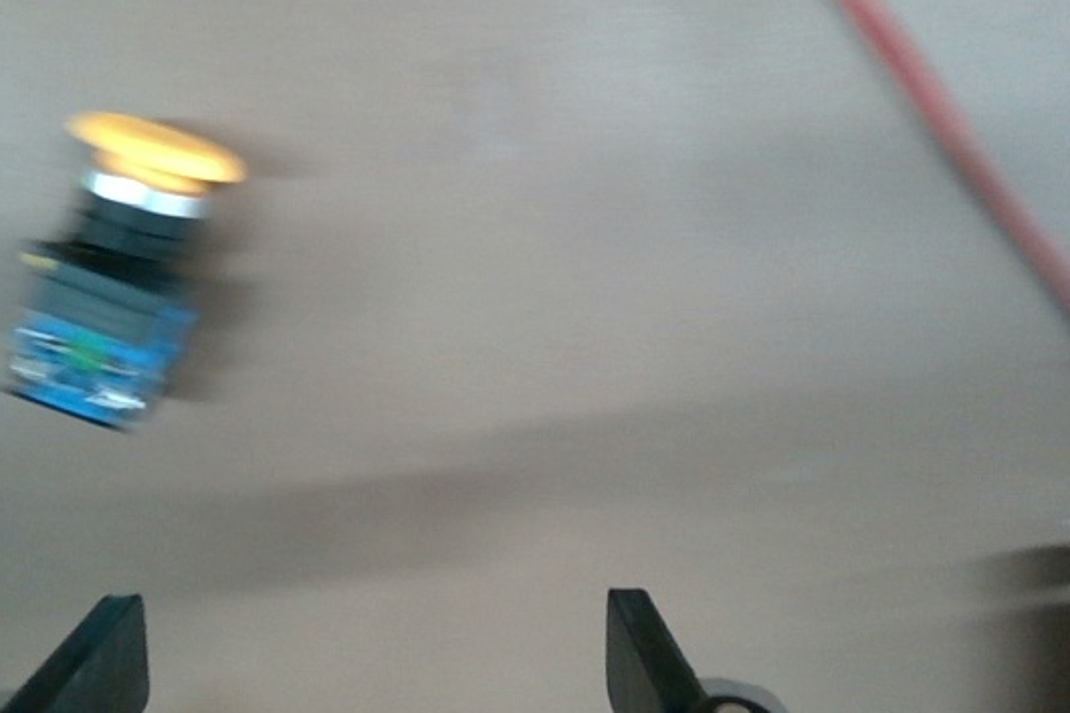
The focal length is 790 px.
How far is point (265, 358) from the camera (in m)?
0.23
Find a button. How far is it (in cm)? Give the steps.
Location: (112, 295)
Endpoints: (65, 413), (166, 123)
Apparent span = √((166 - 65)² + (413 - 123)²) = 307 px
Physical span ≈ 8.2 cm
Distance = focal length × physical span / apparent span = 790 × 8.2 / 307 = 21.1 cm
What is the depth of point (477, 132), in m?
0.22
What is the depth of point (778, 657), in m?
0.26
